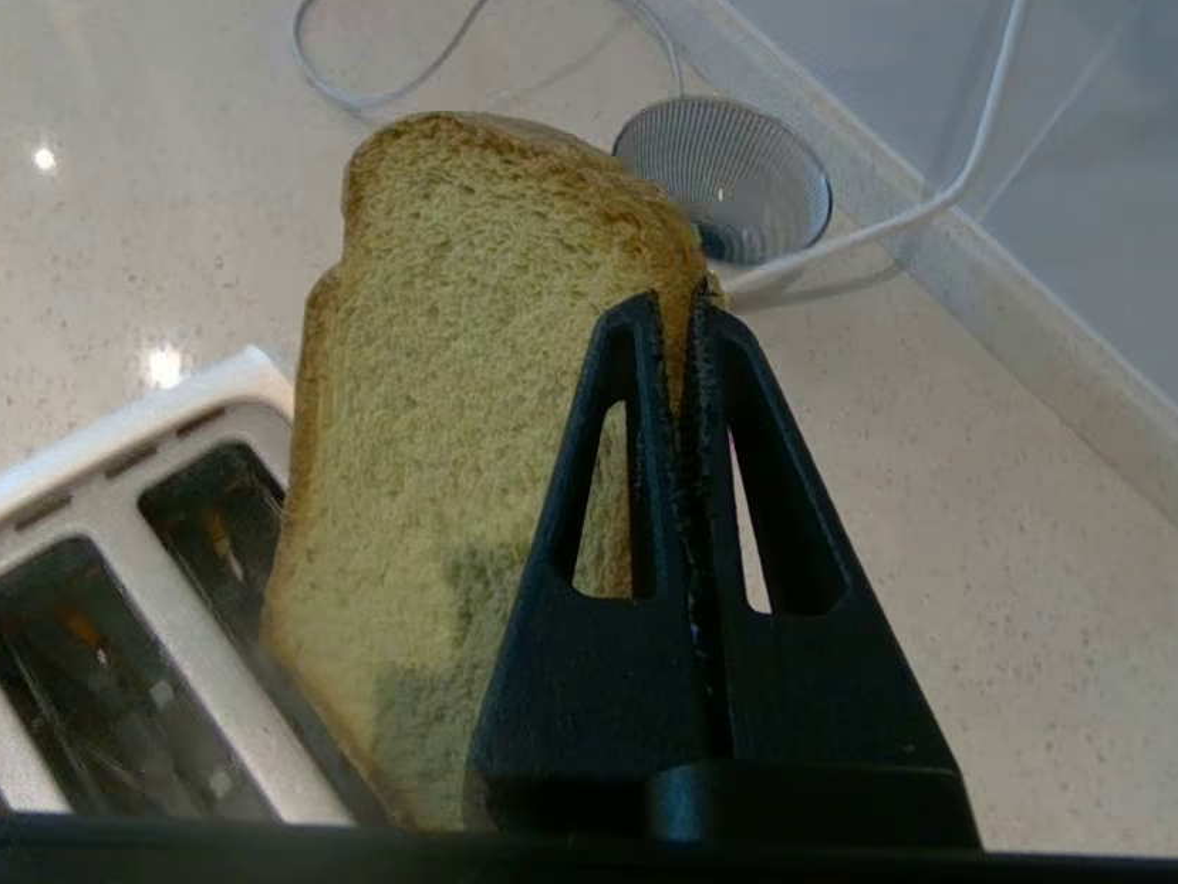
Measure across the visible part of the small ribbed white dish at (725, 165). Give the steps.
Real size ≈ 11.0 cm
Edges: (664, 99), (804, 250)
Size in pixels = √((804 - 664)² + (250 - 99)²) = 206 px
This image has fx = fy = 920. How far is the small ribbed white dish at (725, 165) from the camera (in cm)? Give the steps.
Depth = focal length · real size / size in pixels = 920 · 11.0 / 206 = 49.1 cm
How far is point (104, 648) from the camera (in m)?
0.200
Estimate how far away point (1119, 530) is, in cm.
46.7
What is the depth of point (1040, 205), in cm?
46.9
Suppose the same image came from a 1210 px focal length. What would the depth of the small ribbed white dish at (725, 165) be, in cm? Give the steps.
Depth = focal length · real size / size in pixels = 1210 · 11.0 / 206 = 64.6 cm
